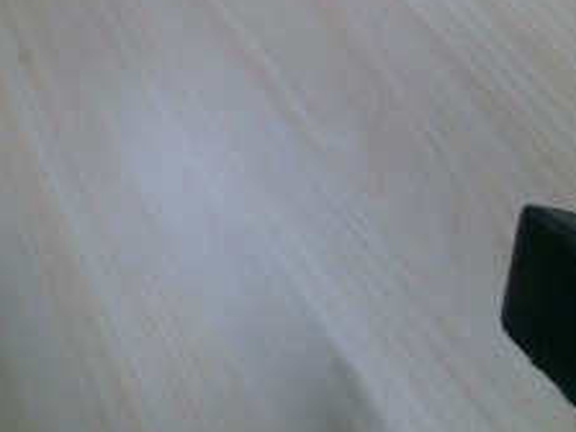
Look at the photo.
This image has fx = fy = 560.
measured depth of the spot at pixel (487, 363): 17cm
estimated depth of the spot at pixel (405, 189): 19cm
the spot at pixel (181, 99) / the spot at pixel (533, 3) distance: 14cm
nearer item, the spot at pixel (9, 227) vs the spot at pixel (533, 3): the spot at pixel (9, 227)
